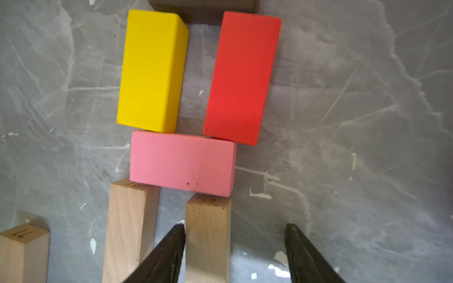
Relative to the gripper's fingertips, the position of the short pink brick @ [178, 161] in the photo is higher.
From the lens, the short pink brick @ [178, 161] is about 8.7 cm away.
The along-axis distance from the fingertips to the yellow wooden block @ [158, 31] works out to 3.5 cm.
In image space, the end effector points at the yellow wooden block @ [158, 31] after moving up.
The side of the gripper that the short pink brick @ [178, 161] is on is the left.
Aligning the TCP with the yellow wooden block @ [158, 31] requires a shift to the left.
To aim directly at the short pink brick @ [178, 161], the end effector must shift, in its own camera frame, up.
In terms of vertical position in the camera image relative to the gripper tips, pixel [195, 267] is further down.
